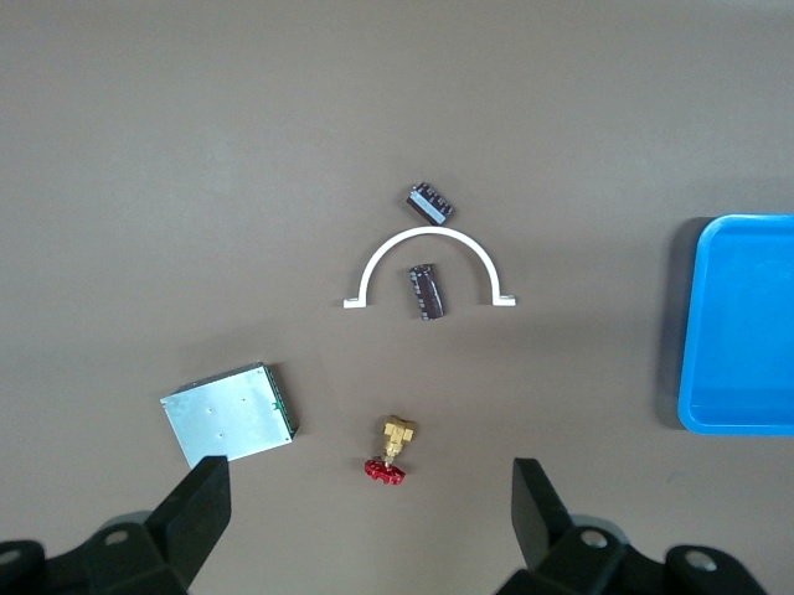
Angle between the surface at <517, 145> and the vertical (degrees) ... 90°
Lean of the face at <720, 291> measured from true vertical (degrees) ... 89°
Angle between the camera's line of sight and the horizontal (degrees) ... 81°
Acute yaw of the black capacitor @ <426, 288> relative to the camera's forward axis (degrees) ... 17°
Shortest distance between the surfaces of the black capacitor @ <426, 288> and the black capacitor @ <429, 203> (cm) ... 5 cm
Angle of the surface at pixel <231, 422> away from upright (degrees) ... 89°
